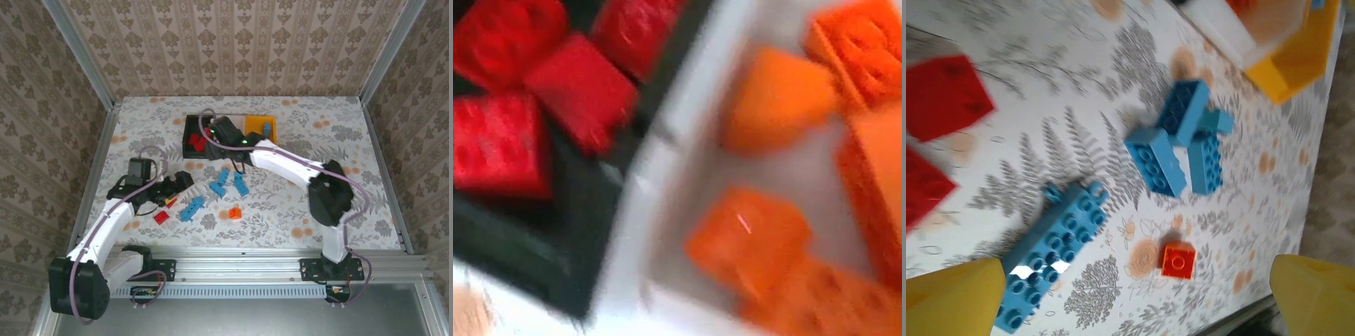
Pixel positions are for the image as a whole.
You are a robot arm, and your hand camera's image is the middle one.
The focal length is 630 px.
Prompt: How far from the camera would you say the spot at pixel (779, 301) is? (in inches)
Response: Approximately 8.8 inches.

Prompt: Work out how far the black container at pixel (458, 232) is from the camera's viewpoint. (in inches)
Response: 8.4 inches or so.

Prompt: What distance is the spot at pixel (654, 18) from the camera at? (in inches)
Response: It's roughly 10.2 inches from the lens.

